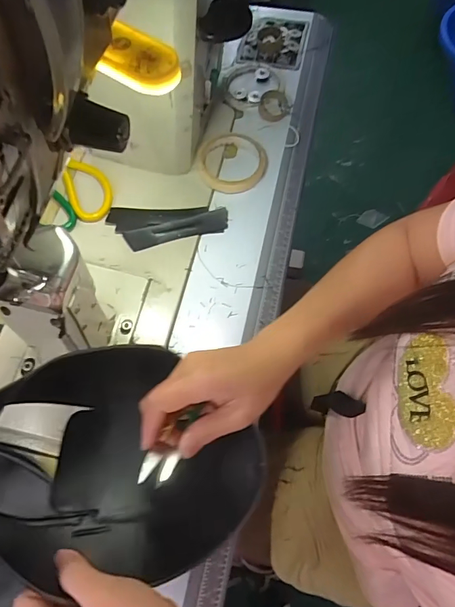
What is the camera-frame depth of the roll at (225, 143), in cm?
55.5
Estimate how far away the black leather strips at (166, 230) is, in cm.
51.8
